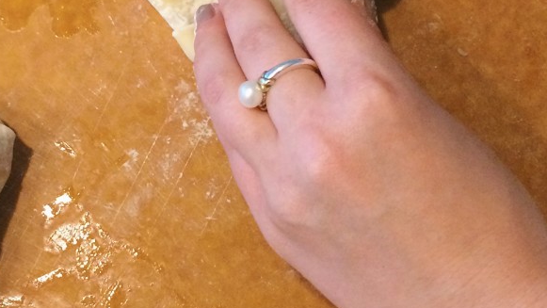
the pearl ring seen at (x=266, y=80) longest dimension (centimetres): 2.7
distance from camera to the pearl ring seen at (x=266, y=80) (centimetres): 41.1
